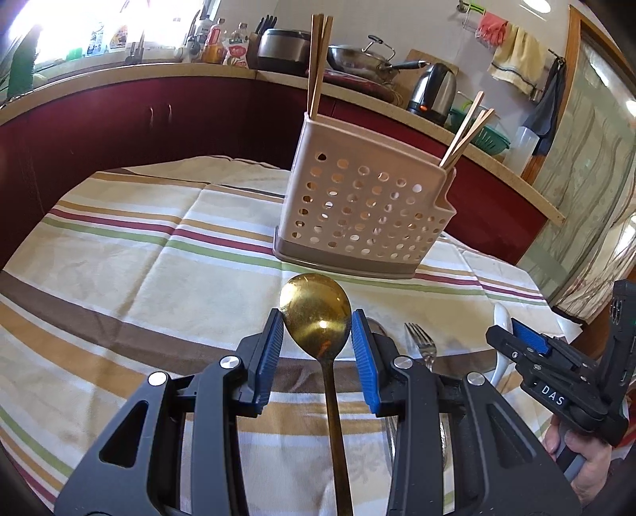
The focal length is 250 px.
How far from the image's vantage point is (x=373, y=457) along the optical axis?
13.0 centimetres

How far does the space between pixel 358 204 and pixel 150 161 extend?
27.08 inches

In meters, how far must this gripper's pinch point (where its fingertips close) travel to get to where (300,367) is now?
0.071

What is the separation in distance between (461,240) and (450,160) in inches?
20.16

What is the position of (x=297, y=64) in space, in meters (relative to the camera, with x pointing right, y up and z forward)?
(-0.087, 0.794, 0.780)

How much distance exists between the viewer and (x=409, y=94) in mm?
899

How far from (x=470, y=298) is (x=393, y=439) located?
24.9 centimetres

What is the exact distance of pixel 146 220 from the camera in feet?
0.789

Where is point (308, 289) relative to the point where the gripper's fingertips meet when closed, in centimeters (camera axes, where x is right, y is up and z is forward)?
(-0.5, 1.7, 0.1)

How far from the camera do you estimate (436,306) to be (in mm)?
277

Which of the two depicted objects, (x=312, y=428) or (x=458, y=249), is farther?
(x=458, y=249)

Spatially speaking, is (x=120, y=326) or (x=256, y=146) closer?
(x=120, y=326)

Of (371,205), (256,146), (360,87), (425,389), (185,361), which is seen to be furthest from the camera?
(256,146)

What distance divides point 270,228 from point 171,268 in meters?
0.131

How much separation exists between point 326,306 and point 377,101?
0.669 m

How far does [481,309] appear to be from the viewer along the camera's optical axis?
0.983 ft

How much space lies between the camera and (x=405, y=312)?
25.6 cm

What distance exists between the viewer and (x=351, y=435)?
0.143m

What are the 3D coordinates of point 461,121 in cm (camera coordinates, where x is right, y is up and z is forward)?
(55.2, 51.9, 71.7)

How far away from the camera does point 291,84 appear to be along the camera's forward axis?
0.675 m

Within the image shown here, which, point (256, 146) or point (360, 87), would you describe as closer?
point (360, 87)

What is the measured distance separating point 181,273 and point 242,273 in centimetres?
6.1

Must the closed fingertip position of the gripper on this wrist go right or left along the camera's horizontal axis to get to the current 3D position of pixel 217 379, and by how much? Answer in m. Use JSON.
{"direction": "left", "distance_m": 0.031}

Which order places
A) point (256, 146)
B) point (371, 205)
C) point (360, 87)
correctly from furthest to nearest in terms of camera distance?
point (256, 146)
point (360, 87)
point (371, 205)

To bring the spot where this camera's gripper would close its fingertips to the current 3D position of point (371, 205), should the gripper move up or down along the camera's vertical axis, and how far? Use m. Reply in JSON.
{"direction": "up", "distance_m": 0.083}

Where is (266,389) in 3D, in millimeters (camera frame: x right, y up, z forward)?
(-18, -46, 74)

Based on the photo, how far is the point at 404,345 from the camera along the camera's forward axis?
22.0 cm
